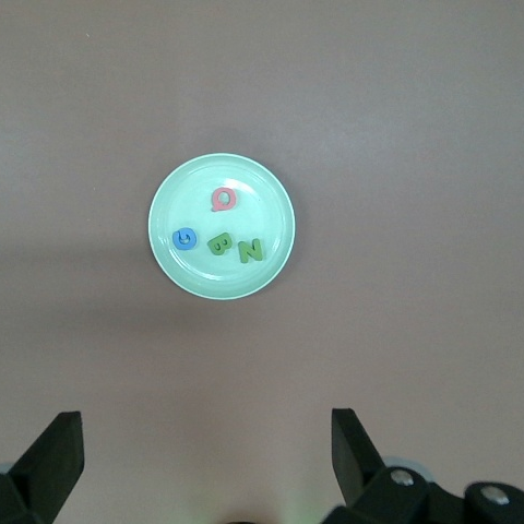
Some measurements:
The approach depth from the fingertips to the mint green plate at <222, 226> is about 43.7 cm.
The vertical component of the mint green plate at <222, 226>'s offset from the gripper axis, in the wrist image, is 6.2 cm up.
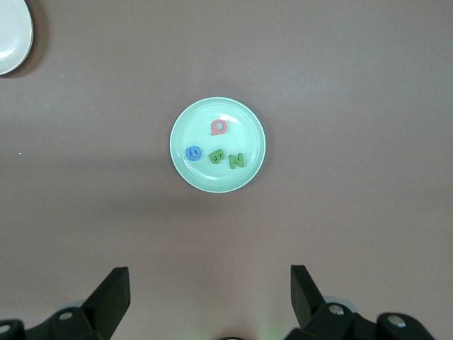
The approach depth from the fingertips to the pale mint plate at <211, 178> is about 43.6 cm.
